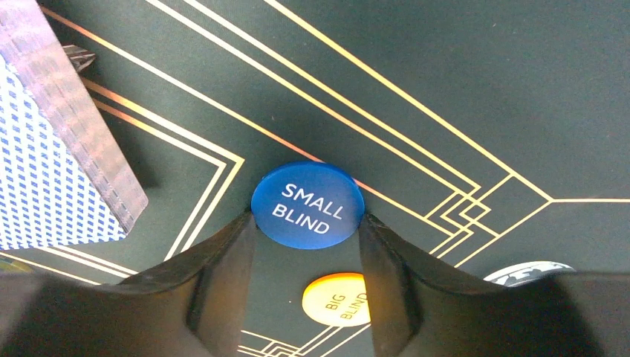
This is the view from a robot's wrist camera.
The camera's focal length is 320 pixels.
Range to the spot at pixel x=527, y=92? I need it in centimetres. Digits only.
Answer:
11.0
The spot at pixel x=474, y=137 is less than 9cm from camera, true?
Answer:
Nope.
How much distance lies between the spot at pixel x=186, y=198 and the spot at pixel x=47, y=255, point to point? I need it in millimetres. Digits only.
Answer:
92
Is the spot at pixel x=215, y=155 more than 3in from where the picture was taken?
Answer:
Yep.
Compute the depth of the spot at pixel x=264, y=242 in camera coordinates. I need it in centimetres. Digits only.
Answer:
15.9
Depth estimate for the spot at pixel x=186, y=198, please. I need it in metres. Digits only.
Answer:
0.141
